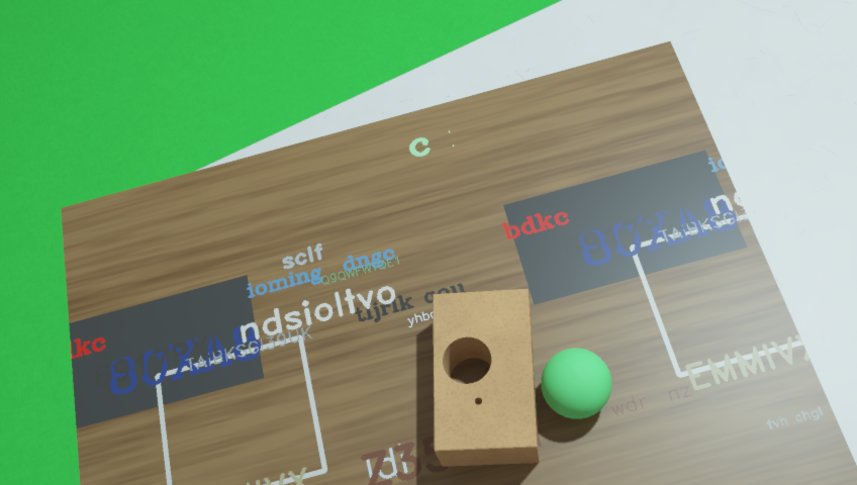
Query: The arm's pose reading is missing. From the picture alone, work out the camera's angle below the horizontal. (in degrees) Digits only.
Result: 63
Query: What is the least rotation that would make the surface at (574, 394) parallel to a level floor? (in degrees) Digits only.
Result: 36
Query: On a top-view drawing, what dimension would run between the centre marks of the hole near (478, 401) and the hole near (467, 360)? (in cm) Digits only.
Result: 2.7
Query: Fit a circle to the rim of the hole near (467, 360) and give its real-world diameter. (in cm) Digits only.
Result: 3.0
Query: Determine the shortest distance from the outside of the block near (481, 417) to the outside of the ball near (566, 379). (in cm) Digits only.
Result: 0.4
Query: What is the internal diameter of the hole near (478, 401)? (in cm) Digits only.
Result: 0.5
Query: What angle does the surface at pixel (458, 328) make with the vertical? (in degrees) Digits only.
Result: 90
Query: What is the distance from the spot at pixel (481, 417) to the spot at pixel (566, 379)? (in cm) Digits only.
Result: 5.5
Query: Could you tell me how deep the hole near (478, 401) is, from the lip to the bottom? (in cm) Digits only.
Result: 0.7
